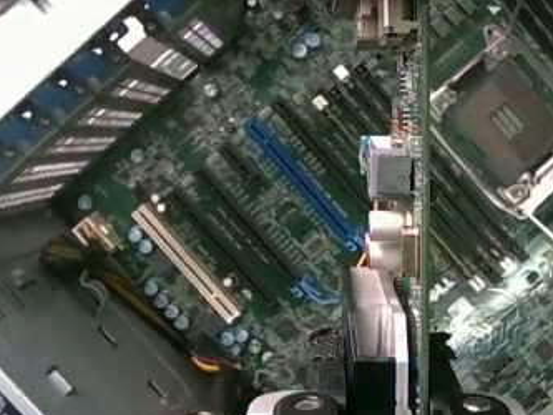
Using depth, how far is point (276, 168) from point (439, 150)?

It's about 0.098 meters.

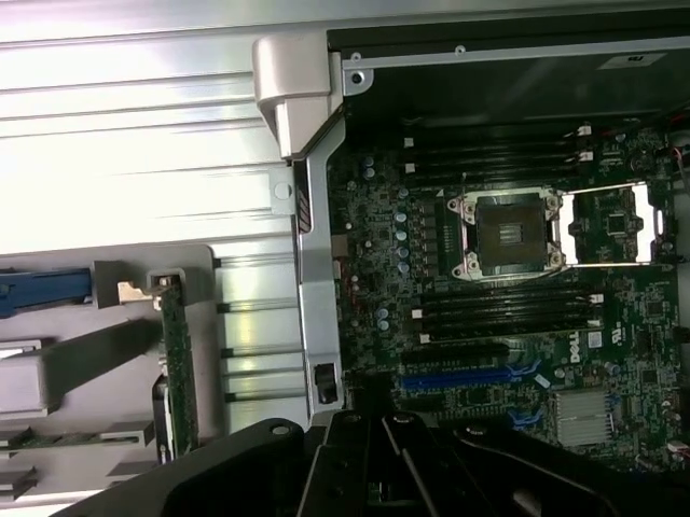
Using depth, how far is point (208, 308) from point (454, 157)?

It's about 0.244 meters.

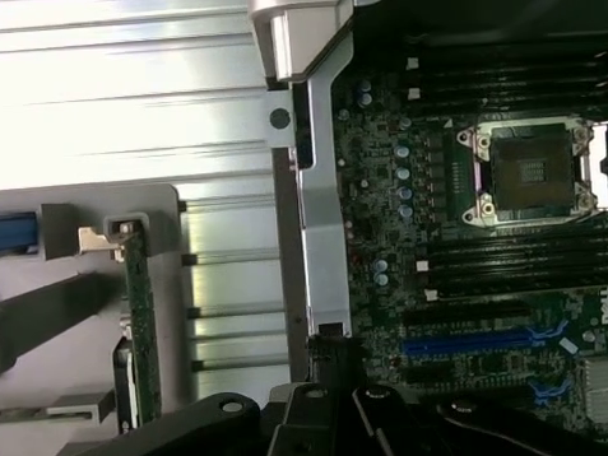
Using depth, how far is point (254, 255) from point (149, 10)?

It's about 0.194 meters.

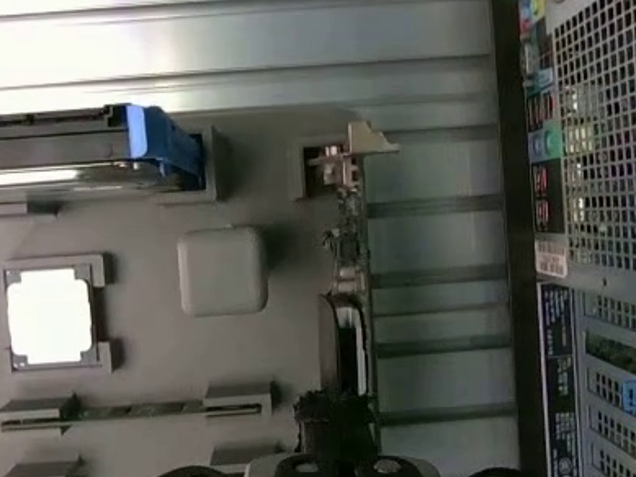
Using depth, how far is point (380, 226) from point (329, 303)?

It's about 0.081 meters.

